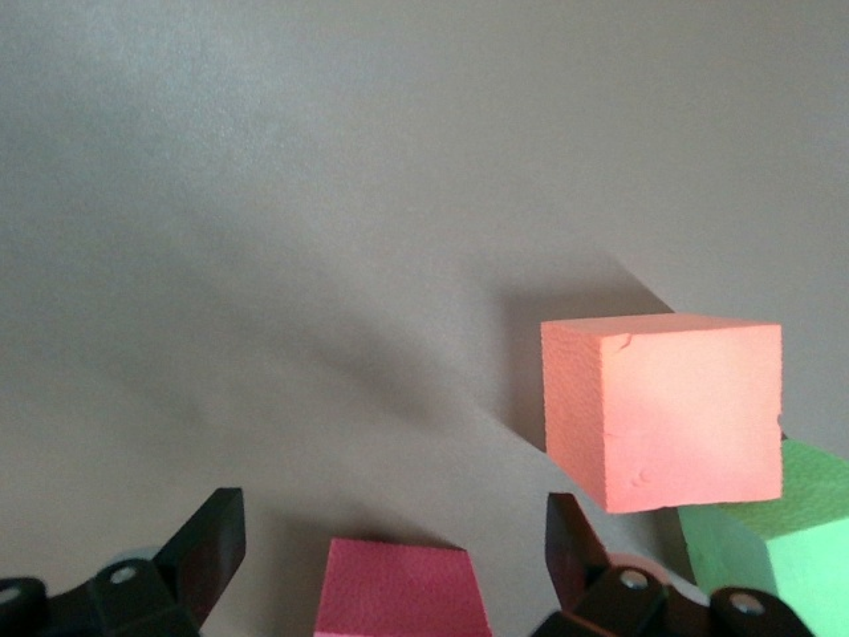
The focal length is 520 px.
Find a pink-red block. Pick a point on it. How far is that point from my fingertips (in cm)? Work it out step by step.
Where the fingertips would meet: pixel (396, 518), depth ≈ 16.4 cm
Pink-red block: pixel (385, 589), depth ≈ 18.7 cm
Forward = object depth - fingertip depth = 18.7 - 16.4 = 2.3 cm
Right of the fingertips ≈ -0.6 cm
Down from the fingertips ≈ 3.5 cm
Straight-line distance = √(forward² + right² + down²) = √(2.3² + (-0.6)² + 3.5²) = 4.2 cm
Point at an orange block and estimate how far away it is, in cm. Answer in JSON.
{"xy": [665, 401], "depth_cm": 16.2}
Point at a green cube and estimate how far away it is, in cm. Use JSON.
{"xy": [783, 547], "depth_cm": 17.2}
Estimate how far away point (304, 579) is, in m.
0.218
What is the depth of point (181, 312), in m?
0.205
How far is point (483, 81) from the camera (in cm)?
20.9
